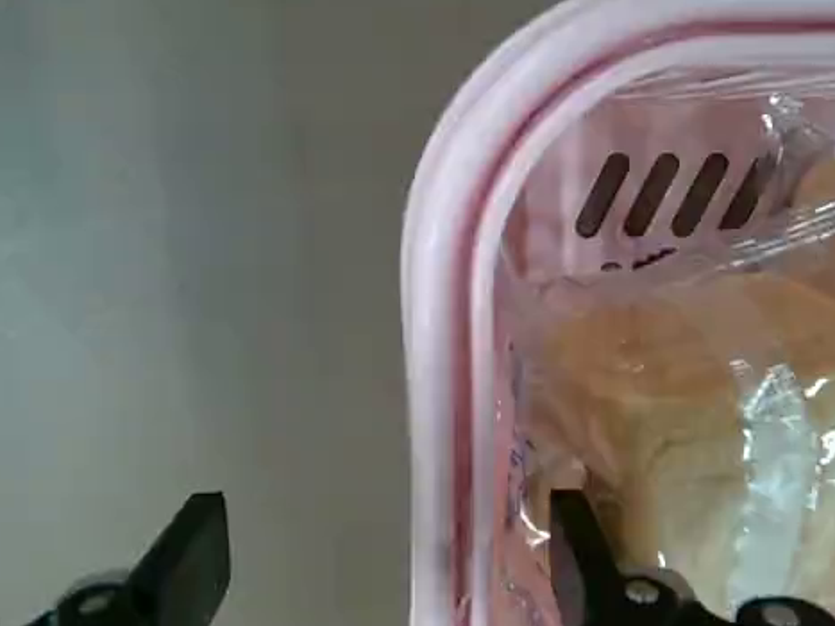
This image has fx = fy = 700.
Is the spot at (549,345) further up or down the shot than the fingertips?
up
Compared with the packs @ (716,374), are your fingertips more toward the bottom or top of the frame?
bottom
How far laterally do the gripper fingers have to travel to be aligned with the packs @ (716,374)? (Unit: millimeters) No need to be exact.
right: 66 millimetres
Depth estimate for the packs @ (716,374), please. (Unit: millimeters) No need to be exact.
139 millimetres
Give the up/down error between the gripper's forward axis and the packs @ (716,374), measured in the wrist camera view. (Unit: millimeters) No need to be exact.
up: 35 millimetres
